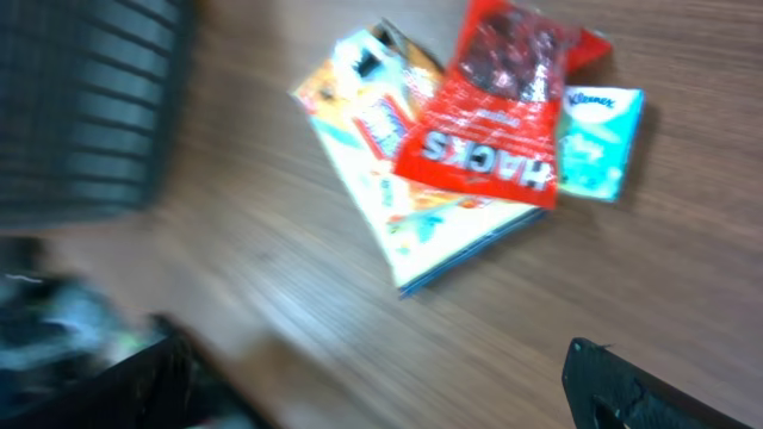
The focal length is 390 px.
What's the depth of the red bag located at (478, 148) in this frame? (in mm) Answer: 273 mm.
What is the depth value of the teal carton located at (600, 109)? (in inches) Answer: 10.1 in.
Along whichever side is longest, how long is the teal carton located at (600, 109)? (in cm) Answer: 7.4 cm.
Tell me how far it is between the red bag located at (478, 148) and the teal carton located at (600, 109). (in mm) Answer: 83 mm.
